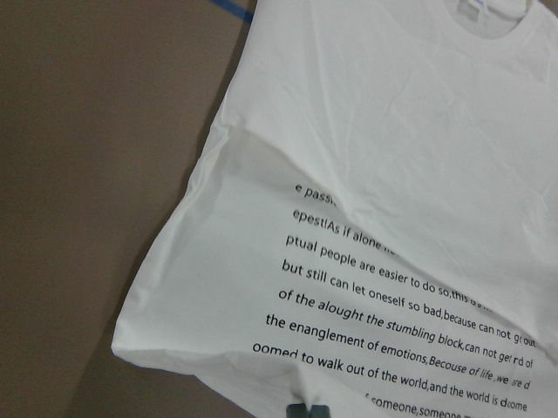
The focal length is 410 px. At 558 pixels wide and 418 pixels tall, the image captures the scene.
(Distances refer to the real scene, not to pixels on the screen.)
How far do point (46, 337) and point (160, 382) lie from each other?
0.278 ft

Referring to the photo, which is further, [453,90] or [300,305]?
[453,90]

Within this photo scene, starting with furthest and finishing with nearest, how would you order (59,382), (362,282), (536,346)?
(536,346)
(362,282)
(59,382)

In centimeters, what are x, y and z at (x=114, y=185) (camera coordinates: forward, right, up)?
(30.6, -12.4, 2.0)

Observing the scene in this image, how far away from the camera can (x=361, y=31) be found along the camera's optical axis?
40.6 cm

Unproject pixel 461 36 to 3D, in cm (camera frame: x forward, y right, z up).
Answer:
(45.5, 20.5, 19.7)

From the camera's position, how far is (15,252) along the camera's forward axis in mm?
277

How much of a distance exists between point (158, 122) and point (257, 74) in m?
0.098

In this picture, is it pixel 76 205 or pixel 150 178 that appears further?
pixel 150 178

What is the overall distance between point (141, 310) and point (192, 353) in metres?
0.050

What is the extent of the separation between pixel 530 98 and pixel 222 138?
0.380 m

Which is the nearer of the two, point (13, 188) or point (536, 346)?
point (13, 188)

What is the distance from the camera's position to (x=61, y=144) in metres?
0.297

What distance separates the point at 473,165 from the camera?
433mm

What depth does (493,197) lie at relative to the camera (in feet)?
1.429

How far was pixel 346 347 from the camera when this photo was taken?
13.58 inches

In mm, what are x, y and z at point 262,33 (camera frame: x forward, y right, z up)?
(365, -15, 160)

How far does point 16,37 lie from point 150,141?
119mm

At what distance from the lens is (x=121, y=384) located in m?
0.288

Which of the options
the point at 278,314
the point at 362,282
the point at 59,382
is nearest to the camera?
the point at 59,382

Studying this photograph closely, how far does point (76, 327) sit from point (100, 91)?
17.6 centimetres

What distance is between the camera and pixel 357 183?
1.243ft

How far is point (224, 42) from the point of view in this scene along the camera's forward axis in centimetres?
35.4
